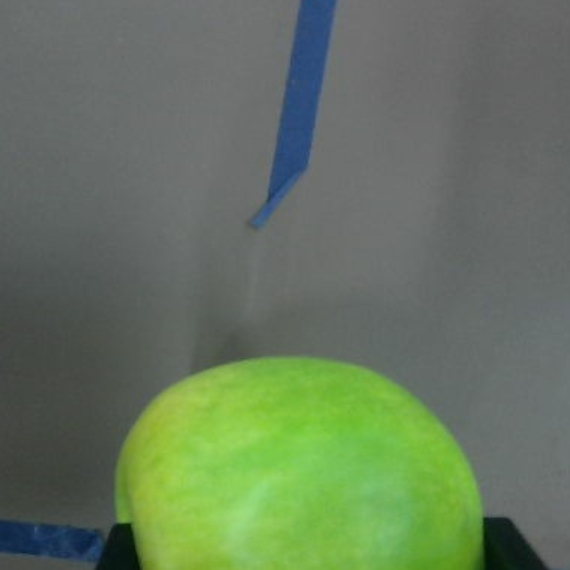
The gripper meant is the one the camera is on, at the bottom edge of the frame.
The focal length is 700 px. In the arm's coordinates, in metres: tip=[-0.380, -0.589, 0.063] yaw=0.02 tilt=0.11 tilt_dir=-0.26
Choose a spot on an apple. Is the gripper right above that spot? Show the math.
Apple: pixel (300, 513)
Spot straight below the gripper: (309, 548)
Offset right in the picture ≈ -0.005 m
Offset up in the picture ≈ 0.017 m
Picture right, in the arm's axes = (cos(yaw), sin(yaw)) = (cos(0.02), sin(0.02)) = (1.000, 0.020)
Picture up, in the arm's axes = (-sin(yaw), cos(yaw)) = (-0.020, 1.000)
Move = offset right × picture right + offset up × picture up = -0.005 × (1.000, 0.020) + 0.017 × (-0.020, 1.000) = (-0.005, 0.017) m
Target = tip + move = (-0.380, -0.589) + (-0.005, 0.017) = (-0.385, -0.572) m
Distance to move = √((-0.005)² + 0.017²) = 0.018 m
Lined up (within 0.02 m)? 0.018 < 0.02, so yes
